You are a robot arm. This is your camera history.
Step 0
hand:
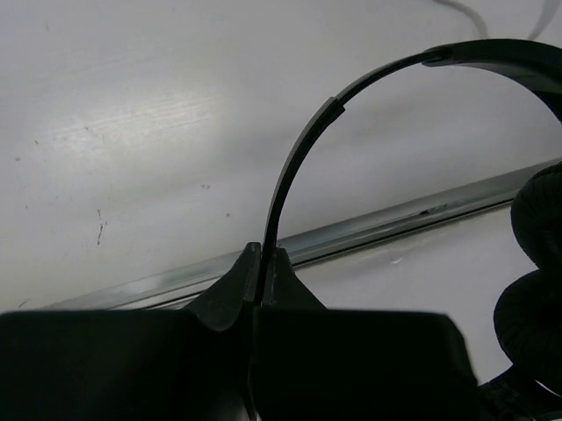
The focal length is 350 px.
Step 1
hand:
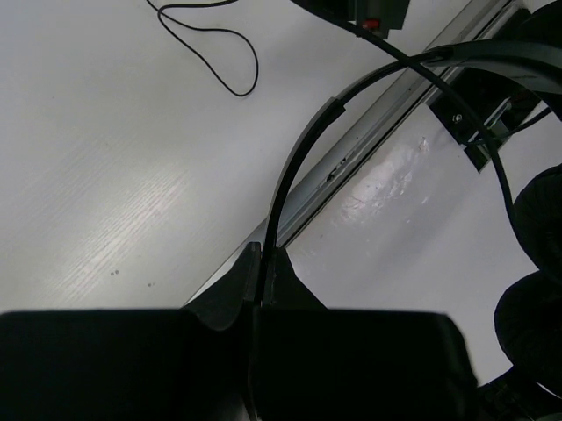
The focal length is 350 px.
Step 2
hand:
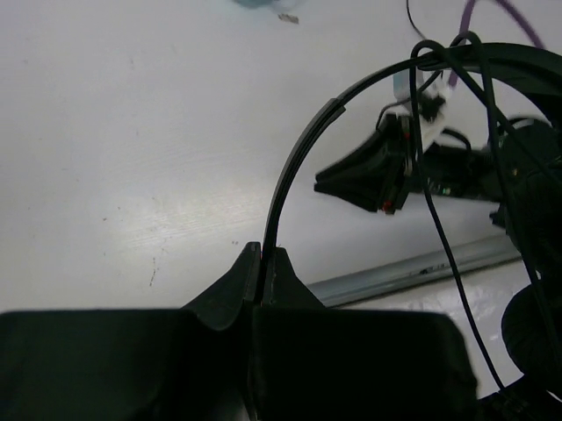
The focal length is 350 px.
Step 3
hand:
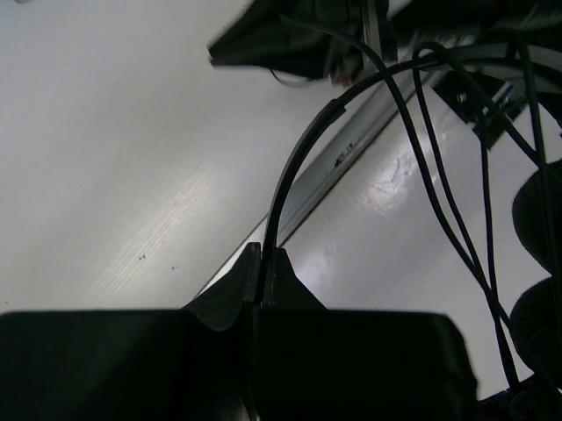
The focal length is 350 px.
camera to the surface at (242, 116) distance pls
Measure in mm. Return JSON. {"estimate_mm": 436}
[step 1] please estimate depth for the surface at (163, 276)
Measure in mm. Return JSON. {"estimate_mm": 398}
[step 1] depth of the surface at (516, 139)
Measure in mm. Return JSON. {"estimate_mm": 480}
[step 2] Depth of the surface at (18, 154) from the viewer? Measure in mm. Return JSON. {"estimate_mm": 487}
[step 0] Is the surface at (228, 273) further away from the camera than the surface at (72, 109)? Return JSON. {"estimate": false}
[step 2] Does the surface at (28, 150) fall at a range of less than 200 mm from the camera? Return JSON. {"estimate": false}
